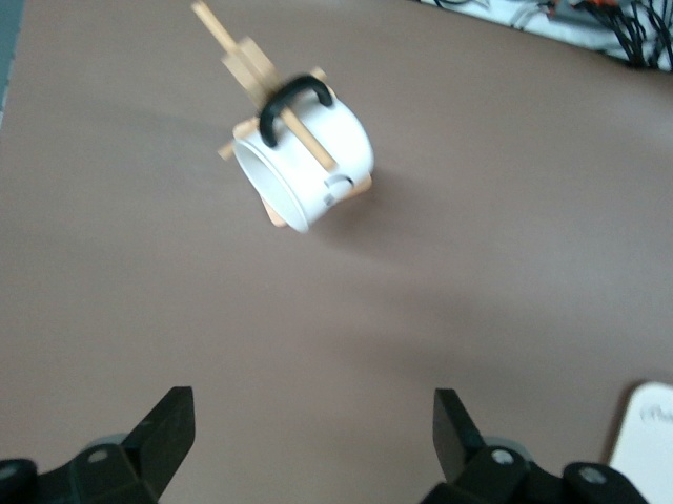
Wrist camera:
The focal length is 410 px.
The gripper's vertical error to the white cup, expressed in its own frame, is 4.3 inches up.
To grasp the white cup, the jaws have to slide left.
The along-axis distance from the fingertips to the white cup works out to 6.2 inches.
